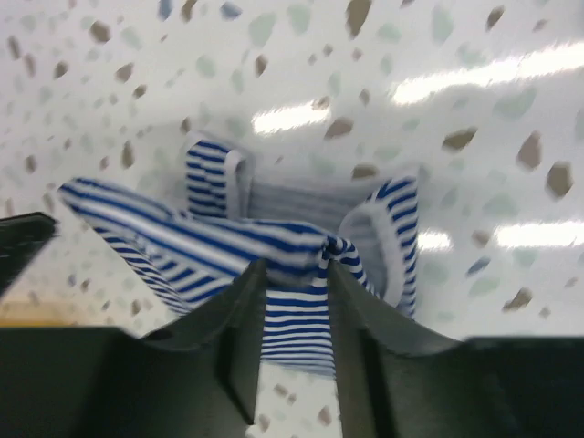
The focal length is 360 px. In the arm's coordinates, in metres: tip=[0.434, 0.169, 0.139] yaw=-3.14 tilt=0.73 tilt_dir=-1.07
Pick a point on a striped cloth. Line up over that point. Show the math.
Striped cloth: pixel (181, 236)
Where the gripper would land: (305, 259)
Offset right in the image ≈ -0.064 m
Offset up in the image ≈ 0.004 m
Image right, in the arm's axes = (cos(yaw), sin(yaw)) = (cos(-3.14), sin(-3.14)) = (-1.000, -0.002)
Image up, in the arm's axes = (-sin(yaw), cos(yaw)) = (0.002, -1.000)
Move = offset right * image right + offset up * image up = -0.064 * (-1.000, -0.002) + 0.004 * (0.002, -1.000) = (0.064, -0.004) m
Goal = tip + move = (0.434, 0.169) + (0.064, -0.004) = (0.498, 0.165) m
Length of the move = sqrt(0.064^2 + (-0.004)^2) = 0.064 m
Lined up before the move (within 0.02 m)? 0.064 >= 0.02, so no
